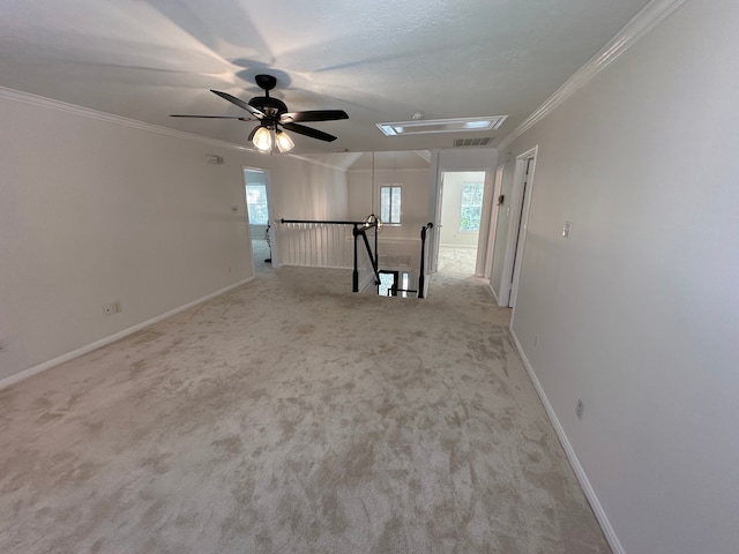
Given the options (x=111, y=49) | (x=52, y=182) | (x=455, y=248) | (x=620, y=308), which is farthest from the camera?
(x=455, y=248)

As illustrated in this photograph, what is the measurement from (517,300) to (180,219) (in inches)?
170

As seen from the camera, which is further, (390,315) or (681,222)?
(390,315)

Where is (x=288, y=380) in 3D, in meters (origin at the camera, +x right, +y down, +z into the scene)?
(-0.70, 0.89, 2.54)

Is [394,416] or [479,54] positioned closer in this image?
[479,54]

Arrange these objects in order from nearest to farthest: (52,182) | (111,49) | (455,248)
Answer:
(111,49), (52,182), (455,248)

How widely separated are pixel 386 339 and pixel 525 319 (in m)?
1.42

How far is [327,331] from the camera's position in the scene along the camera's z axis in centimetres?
346

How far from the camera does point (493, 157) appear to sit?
5.25 meters

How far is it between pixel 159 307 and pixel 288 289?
1808 mm

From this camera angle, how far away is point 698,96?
1036mm

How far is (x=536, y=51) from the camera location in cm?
169

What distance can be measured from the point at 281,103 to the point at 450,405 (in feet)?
8.47

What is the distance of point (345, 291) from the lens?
193 inches

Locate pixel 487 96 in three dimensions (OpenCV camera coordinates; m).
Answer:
(0.99, -1.51, 2.46)

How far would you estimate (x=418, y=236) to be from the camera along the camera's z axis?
1012 cm

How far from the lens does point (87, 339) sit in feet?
9.71

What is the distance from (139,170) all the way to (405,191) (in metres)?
7.95

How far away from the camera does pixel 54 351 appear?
2719 millimetres

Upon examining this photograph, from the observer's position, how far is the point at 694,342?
0.99 m

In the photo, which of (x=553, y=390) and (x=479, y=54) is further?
(x=553, y=390)

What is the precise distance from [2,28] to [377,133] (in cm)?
318

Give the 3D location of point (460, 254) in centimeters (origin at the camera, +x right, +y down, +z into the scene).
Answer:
(244, -61, 794)
